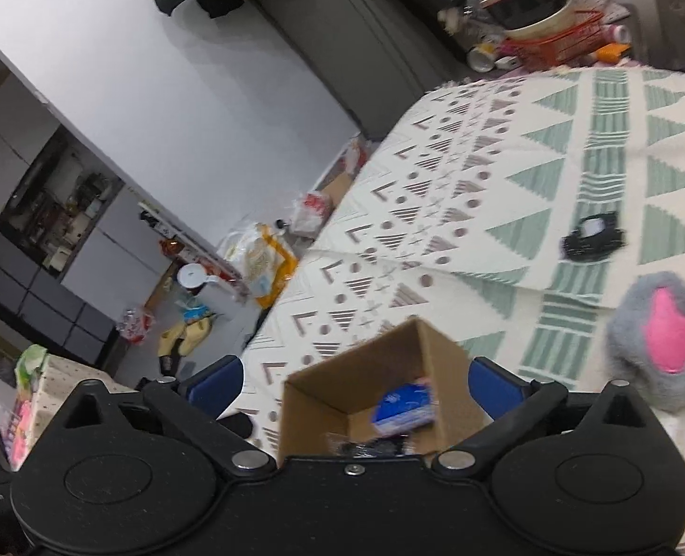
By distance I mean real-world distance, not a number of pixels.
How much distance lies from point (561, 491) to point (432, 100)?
70.6 centimetres

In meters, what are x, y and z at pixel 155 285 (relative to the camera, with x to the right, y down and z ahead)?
(-1.403, 0.060, 2.373)

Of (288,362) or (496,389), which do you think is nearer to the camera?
(496,389)

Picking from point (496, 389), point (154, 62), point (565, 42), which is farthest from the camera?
point (154, 62)

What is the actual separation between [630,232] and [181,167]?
139.0 centimetres

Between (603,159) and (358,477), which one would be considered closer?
(358,477)

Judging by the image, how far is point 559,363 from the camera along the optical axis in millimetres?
247

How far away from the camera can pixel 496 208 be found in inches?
15.32

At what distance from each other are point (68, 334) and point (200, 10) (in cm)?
272.3

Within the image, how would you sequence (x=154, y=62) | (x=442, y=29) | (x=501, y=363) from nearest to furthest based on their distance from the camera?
(x=501, y=363) → (x=442, y=29) → (x=154, y=62)

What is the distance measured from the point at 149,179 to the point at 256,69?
26.05 inches

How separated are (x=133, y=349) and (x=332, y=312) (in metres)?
2.413

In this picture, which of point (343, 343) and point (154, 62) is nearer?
point (343, 343)

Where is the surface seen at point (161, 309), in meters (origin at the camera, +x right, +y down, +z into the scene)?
(-1.274, 0.224, 2.238)

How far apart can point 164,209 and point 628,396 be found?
1.453 metres

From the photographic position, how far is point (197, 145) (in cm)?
124.7

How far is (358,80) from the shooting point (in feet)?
4.587

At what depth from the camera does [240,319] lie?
151.9 cm

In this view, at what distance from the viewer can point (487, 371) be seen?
0.108m

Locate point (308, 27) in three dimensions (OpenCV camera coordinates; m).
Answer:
(-0.156, -1.071, 1.226)

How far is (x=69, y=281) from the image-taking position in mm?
1927

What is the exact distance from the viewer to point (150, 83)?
1055 mm

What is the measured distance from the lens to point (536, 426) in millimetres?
66
